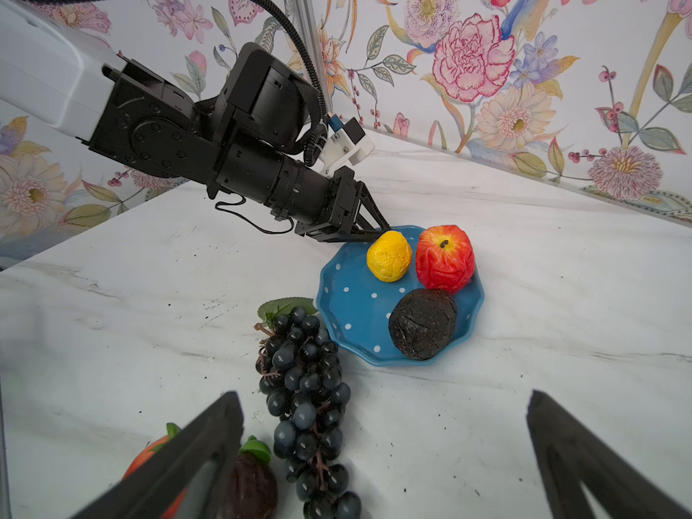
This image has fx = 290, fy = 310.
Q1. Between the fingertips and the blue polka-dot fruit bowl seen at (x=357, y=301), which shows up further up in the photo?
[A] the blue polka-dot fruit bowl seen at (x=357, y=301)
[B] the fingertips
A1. A

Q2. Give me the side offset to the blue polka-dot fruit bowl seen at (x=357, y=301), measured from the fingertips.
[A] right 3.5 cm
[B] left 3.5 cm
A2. B

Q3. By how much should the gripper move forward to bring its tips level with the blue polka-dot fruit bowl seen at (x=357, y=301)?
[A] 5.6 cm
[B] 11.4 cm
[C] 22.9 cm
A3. C

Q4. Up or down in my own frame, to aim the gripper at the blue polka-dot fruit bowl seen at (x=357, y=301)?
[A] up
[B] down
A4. B

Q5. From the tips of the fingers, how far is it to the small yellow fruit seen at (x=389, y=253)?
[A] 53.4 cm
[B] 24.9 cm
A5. B

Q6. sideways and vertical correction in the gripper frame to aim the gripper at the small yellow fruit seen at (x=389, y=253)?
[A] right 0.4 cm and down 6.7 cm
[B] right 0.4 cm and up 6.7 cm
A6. A

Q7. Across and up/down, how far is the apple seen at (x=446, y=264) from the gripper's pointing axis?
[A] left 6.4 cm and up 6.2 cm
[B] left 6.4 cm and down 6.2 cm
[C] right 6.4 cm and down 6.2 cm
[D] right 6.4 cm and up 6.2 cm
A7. C

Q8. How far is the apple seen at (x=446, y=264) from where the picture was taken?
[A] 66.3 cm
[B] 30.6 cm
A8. B

